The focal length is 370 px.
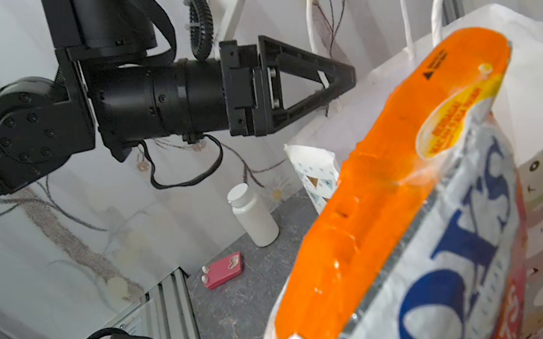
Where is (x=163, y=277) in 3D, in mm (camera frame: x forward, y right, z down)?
(748, -210, 201)

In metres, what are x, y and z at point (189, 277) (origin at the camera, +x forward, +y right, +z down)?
(0.713, -0.151, 0.194)

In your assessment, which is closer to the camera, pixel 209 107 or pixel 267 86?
pixel 267 86

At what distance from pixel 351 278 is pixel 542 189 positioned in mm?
170

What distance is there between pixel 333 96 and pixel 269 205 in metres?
0.51

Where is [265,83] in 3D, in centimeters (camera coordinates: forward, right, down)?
(27.5, -0.2, -5.7)

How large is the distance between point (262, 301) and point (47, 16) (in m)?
0.44

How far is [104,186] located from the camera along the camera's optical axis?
2.160 ft

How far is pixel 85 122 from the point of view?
28.8 cm

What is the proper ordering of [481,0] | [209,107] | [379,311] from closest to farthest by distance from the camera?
[379,311] < [209,107] < [481,0]

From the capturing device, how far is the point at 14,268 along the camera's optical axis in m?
0.65

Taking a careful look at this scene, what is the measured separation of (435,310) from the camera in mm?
67

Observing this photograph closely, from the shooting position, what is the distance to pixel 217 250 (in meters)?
0.77

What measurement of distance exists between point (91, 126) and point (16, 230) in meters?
0.45

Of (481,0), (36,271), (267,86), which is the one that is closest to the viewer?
(267,86)

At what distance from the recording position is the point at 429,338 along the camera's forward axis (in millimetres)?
65

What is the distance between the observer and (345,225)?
0.282 feet

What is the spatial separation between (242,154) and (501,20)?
505 mm

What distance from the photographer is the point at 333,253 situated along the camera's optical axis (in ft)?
0.27

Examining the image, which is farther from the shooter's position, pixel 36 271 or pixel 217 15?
pixel 36 271

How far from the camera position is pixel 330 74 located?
11.50 inches

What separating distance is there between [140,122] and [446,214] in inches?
10.96
